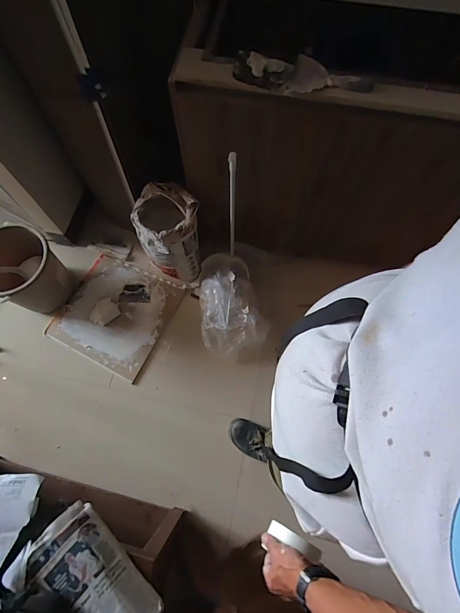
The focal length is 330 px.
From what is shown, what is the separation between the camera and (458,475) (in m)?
0.16

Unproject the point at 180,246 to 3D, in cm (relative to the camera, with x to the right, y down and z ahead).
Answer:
(-19.2, -22.9, 127.5)

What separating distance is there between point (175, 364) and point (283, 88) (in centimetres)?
103.3

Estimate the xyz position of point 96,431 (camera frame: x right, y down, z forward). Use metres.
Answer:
(-0.518, 0.484, 1.282)

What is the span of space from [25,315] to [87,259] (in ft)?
1.17

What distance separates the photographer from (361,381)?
9.51 inches

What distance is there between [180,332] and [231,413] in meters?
0.40

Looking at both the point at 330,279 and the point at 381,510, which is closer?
the point at 381,510

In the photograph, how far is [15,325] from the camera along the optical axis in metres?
1.43

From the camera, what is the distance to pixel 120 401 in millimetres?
1329

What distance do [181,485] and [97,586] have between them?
1.768 feet

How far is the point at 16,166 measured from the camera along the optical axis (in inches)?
45.93

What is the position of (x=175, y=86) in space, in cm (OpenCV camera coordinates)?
(-13.8, -55.7, 83.9)

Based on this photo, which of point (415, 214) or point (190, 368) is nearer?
point (415, 214)

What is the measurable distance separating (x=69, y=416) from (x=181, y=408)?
0.44 metres

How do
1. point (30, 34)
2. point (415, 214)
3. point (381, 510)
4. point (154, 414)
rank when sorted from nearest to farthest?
1. point (381, 510)
2. point (30, 34)
3. point (415, 214)
4. point (154, 414)

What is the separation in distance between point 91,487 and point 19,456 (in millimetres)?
322

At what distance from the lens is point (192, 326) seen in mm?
1439

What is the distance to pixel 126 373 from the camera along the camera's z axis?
1.36 meters

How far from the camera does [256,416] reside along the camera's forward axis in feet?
4.29

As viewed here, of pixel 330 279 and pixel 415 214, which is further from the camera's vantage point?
pixel 330 279

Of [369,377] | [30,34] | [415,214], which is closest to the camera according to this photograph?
[369,377]

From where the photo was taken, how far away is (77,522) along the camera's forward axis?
76.2 centimetres
